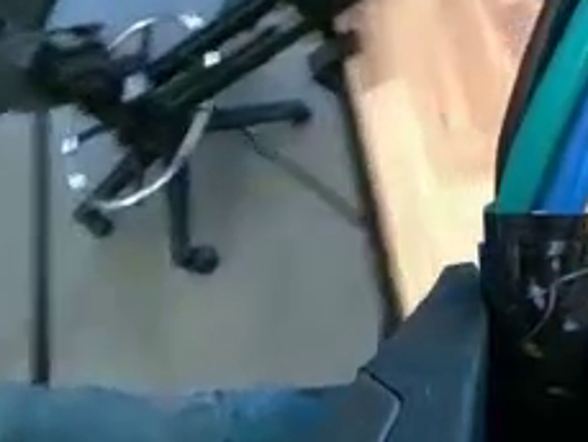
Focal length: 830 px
Does the gap between the lens and the point at (x=478, y=361) exceed 2 inches?
a: Yes
b: No
-> a
Depth to the point at (x=219, y=224), please.
a: 78.1 inches
b: 35.6 inches
-> a
Measured from the camera, is the point at (x=419, y=19) farther than the point at (x=306, y=158)?
a: No
b: Yes
-> a
What's nearer the camera in this picture, the point at (x=234, y=65) or the point at (x=496, y=106)?
a: the point at (x=234, y=65)
b: the point at (x=496, y=106)
-> b
What distance separates the point at (x=258, y=291) from the camera?
a: 43.7 inches
b: 72.6 inches
-> b
What is the Euclidean distance between the point at (x=306, y=158) and the point at (x=496, y=106)?
a: 81.6 inches
b: 48.9 inches
-> b
